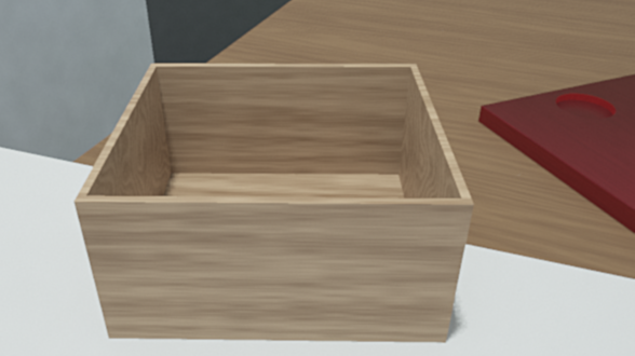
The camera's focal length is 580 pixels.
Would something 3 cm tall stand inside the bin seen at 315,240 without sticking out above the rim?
yes
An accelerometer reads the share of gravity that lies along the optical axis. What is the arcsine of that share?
34°
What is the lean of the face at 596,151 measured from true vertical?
90°
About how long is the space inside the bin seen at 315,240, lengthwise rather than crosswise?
15 cm
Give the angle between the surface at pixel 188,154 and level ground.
90°
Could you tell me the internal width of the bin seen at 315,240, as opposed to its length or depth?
13 cm
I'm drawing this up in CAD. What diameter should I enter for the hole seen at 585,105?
4 cm
